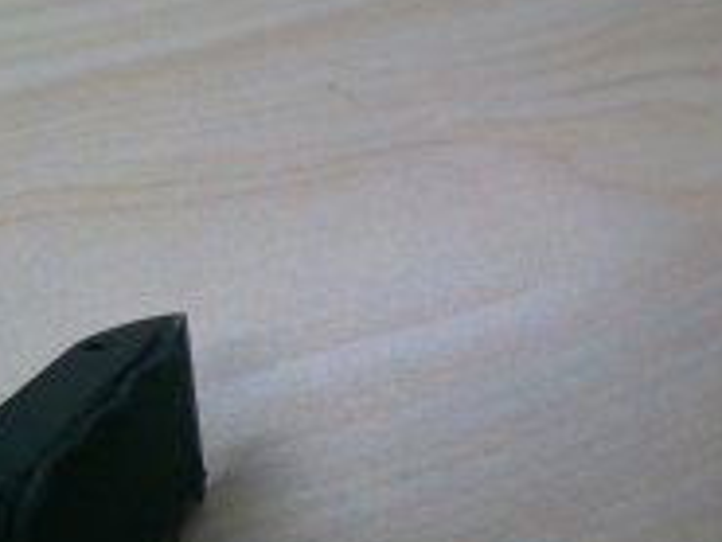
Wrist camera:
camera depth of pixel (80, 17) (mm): 152
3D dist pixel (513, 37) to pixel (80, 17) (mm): 73
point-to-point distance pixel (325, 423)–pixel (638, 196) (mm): 55
